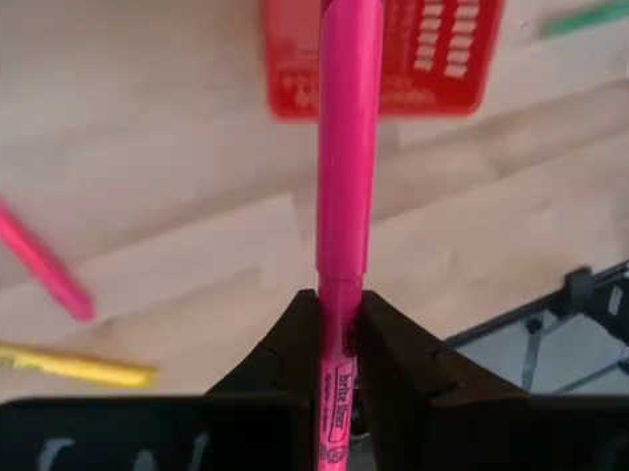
- How far from the spot at [416, 64] is the pink marker seen at [347, 196]?
A: 10.8 cm
B: 19.5 cm
- B
- farther from camera: the pink marker seen at [347, 196] or the spot at [531, 424]?
A: the spot at [531, 424]
B: the pink marker seen at [347, 196]
- B
- The spot at [481, 283] closer than 20 cm to the lens?
A: No
B: Yes
- A
- Check which of the spot at [416, 64] and the spot at [583, 131] is farther from the camera.
A: the spot at [583, 131]
B: the spot at [416, 64]
- A
